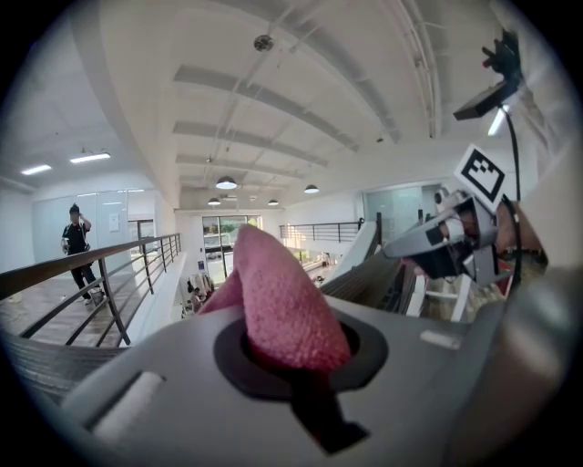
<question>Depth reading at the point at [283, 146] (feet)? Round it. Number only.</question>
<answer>14</answer>
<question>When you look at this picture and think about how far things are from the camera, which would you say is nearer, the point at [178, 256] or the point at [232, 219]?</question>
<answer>point at [178, 256]</answer>
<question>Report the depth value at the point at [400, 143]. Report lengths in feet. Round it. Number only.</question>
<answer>11</answer>
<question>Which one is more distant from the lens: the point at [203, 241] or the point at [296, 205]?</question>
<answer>point at [296, 205]</answer>
